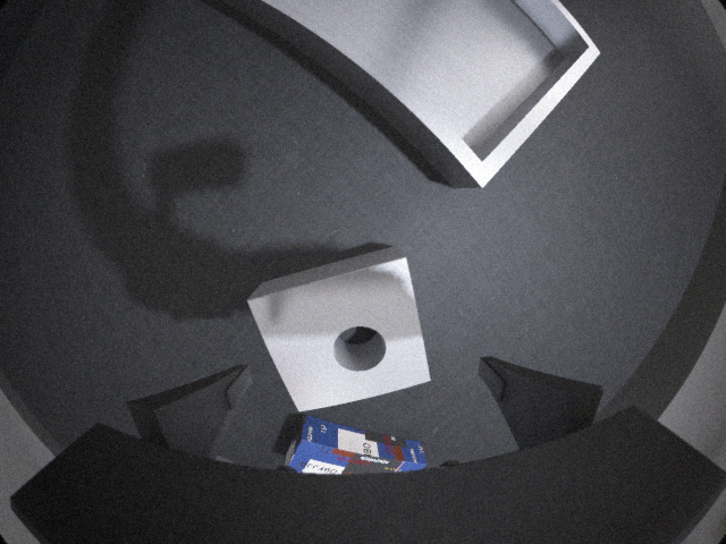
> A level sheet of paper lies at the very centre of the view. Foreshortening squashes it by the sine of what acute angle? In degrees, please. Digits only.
74
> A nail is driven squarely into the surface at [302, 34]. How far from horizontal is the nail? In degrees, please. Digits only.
0
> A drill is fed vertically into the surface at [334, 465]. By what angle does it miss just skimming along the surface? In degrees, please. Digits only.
90
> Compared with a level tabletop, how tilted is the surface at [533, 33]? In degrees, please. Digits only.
0
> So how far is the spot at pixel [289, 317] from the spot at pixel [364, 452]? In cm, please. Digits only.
12.6
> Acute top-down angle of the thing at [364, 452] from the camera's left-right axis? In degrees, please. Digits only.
24
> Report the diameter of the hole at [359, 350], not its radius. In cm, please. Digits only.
2.9
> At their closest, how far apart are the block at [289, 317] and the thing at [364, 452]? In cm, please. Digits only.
3.2
